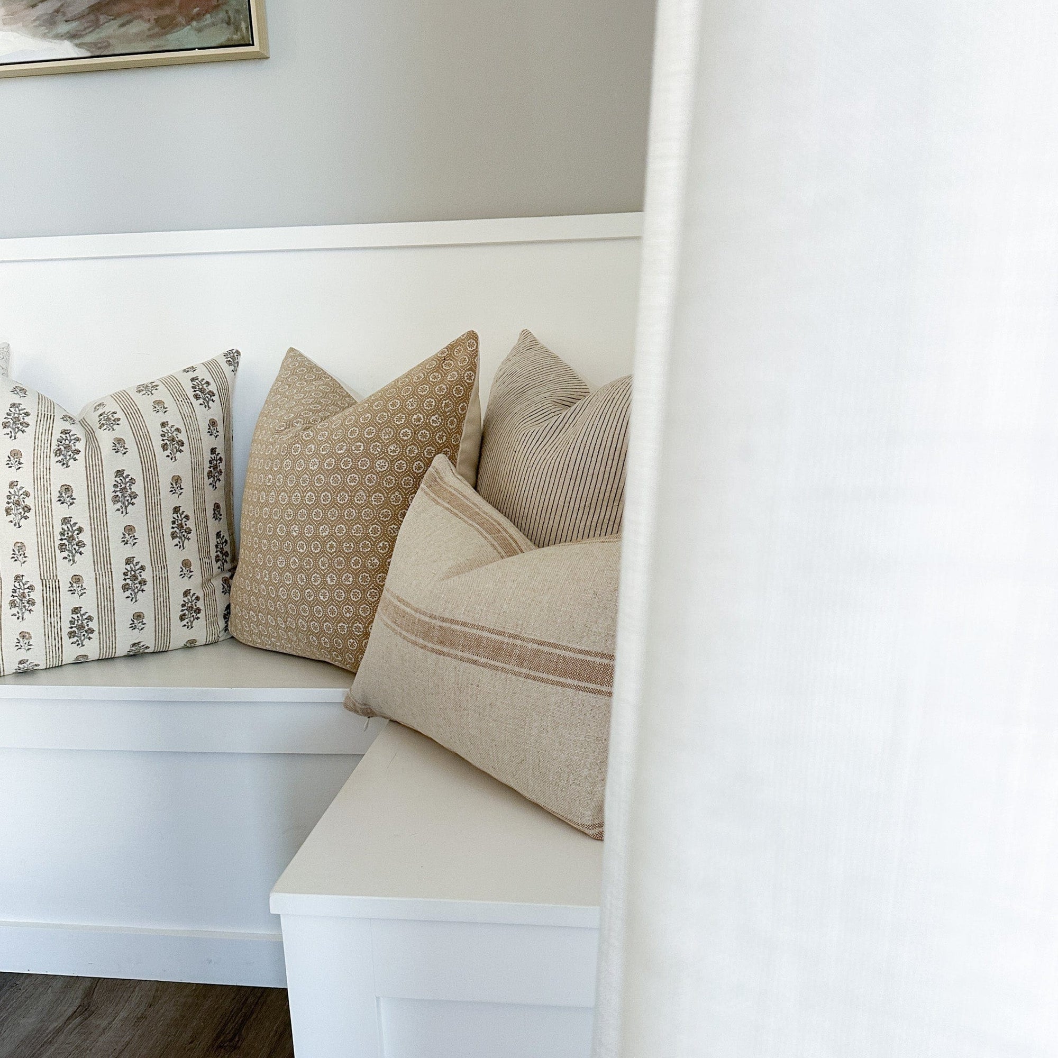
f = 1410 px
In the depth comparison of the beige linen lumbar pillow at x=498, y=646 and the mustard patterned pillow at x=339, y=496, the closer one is the beige linen lumbar pillow.
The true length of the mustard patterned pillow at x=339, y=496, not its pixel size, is 0.6 metres.
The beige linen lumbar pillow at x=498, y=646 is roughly 0.4 metres across.
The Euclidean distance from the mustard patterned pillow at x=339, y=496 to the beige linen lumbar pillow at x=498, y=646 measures 0.6 metres.
